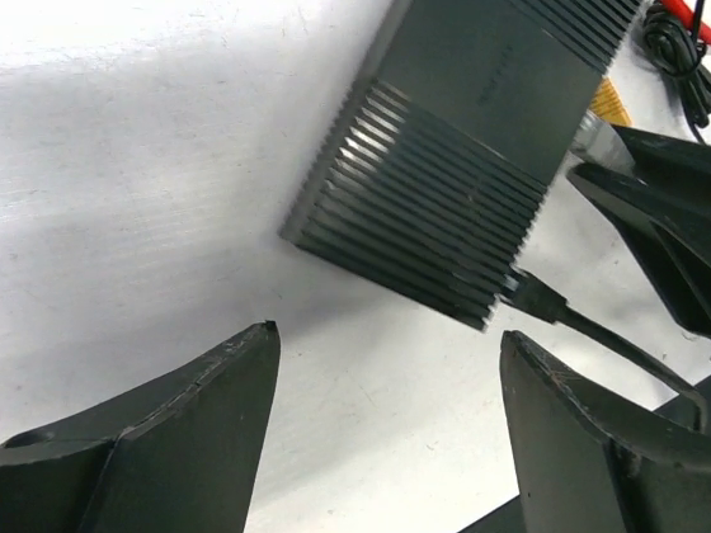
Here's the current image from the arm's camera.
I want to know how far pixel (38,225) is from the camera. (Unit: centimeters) approximately 14.3 cm
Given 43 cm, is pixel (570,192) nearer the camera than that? yes
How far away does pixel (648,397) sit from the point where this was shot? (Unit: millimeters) approximately 311 mm
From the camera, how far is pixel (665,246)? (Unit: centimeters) approximately 18.3 cm
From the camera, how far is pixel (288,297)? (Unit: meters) approximately 0.181 m
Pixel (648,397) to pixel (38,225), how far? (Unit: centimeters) approximately 31.6 cm
